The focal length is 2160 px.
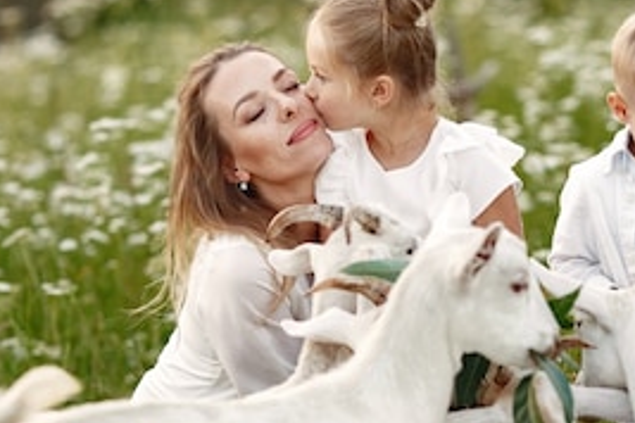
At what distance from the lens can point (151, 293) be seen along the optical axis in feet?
23.7

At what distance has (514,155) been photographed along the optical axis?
540cm

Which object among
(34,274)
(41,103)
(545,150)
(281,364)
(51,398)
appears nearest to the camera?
(51,398)

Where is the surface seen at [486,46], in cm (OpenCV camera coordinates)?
(80, -78, 1023)

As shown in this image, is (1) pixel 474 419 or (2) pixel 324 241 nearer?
(1) pixel 474 419

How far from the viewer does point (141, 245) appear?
7.43 meters

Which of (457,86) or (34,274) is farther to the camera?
(457,86)

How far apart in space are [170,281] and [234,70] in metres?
0.59

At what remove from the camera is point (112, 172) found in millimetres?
8159

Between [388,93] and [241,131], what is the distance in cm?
37

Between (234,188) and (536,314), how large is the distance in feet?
4.56

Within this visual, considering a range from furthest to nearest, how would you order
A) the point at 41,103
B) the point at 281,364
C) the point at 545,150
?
the point at 41,103, the point at 545,150, the point at 281,364

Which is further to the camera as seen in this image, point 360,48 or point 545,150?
point 545,150

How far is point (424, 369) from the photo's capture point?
4208 millimetres

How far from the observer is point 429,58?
531cm

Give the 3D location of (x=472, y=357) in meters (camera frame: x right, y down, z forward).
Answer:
(0.33, 0.31, 4.57)

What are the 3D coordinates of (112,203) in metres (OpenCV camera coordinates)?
(-0.72, -0.03, 7.69)

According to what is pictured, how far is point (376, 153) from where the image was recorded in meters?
5.37

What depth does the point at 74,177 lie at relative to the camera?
27.0 feet

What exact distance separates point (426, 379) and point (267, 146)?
4.00ft

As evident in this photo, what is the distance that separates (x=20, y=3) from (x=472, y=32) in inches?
346

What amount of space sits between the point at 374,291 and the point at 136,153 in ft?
10.5

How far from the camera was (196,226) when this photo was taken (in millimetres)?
5350
